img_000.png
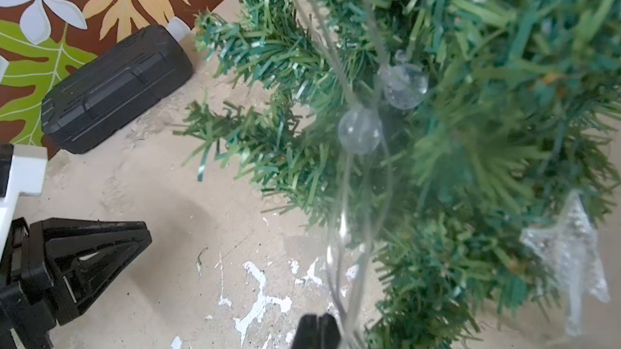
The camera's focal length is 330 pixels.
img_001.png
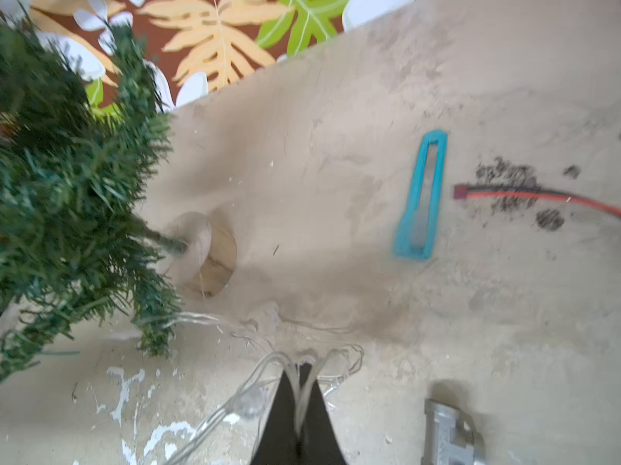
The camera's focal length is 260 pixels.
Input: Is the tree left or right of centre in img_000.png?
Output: Right.
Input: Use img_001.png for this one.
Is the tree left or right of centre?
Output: Left.
